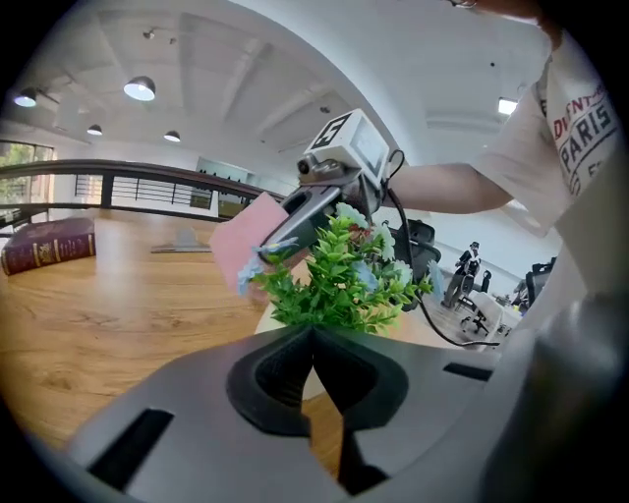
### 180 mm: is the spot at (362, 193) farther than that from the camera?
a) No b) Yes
a

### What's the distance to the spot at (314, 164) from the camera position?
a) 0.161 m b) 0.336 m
a

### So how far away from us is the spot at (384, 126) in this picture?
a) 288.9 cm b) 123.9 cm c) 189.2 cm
b

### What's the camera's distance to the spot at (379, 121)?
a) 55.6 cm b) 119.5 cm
b

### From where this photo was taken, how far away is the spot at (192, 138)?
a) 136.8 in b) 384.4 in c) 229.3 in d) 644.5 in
a

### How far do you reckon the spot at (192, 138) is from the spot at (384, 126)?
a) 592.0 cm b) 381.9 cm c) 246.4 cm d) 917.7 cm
a

